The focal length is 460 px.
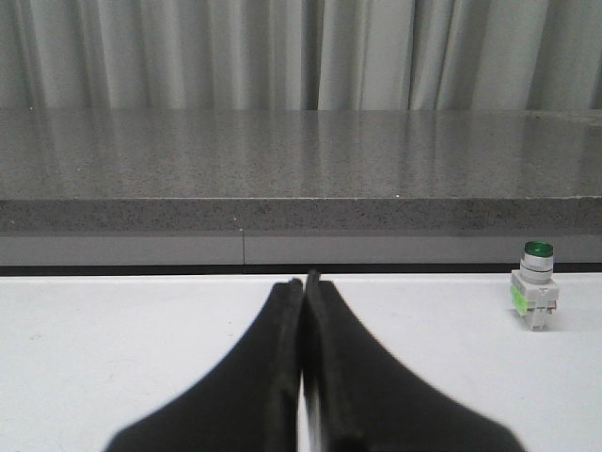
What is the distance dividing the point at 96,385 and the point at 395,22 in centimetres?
95.4

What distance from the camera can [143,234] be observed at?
526 millimetres

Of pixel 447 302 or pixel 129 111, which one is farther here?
pixel 129 111

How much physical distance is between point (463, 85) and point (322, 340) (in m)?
1.177

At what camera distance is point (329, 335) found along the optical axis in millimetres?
89

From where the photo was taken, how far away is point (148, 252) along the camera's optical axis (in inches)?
21.46

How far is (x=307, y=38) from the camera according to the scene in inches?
42.49

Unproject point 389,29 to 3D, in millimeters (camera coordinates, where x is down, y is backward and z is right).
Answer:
(-400, -1058, 201)

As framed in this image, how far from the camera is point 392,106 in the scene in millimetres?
1116

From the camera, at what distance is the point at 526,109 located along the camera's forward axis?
1159 millimetres

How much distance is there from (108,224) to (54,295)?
0.093 meters

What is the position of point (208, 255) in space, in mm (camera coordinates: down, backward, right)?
(60, -547, -111)

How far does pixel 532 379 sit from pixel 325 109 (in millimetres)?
846

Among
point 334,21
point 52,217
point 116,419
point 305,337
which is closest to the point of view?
point 305,337

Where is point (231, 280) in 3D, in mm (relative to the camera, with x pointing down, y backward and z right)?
(87, -533, -81)

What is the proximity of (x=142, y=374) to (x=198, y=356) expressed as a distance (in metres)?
0.048

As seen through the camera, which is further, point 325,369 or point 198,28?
point 198,28

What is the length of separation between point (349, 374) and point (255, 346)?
0.020 meters

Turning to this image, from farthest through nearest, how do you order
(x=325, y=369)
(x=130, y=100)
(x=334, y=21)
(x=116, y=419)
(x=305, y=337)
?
(x=130, y=100) → (x=334, y=21) → (x=116, y=419) → (x=305, y=337) → (x=325, y=369)

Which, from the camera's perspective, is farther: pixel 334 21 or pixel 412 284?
pixel 334 21

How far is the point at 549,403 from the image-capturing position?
0.357 metres

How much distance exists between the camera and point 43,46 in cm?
106.2

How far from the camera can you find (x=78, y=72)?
3.696ft
